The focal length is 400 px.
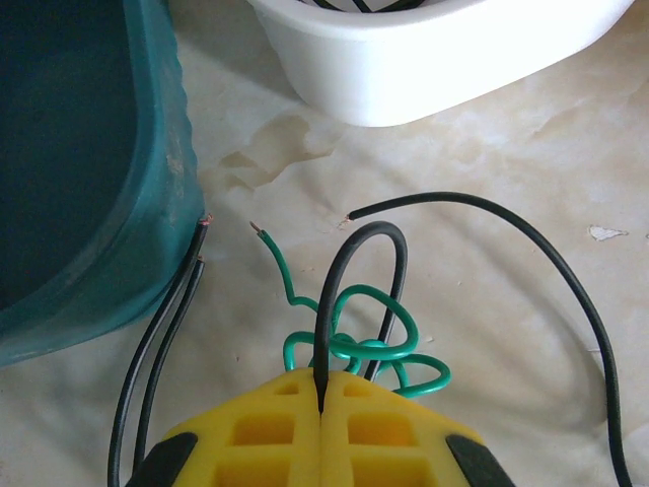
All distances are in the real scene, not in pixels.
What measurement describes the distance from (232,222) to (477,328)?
9.9 cm

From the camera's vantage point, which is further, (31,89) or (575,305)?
(31,89)

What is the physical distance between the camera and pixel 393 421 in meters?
0.071

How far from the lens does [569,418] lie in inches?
4.88

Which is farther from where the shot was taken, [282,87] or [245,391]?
[282,87]

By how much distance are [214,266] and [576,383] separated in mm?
131

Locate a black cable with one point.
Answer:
[374,228]

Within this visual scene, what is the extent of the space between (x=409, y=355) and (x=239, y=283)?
0.066m

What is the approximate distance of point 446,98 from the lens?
150 millimetres

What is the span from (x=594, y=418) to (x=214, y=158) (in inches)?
6.51

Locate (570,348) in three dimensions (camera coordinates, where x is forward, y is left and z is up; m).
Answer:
(0.130, -0.083, -0.034)

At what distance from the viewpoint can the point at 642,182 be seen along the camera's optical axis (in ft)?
0.473

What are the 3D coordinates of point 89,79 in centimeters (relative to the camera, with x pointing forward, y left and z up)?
(18.7, 10.8, 7.9)

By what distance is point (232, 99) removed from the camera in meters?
0.177

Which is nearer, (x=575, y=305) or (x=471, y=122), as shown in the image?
(x=575, y=305)

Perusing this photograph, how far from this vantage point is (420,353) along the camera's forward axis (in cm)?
13.5

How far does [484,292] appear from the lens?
0.456ft

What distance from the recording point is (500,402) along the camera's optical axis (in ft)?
0.419

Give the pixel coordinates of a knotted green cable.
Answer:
(344, 344)
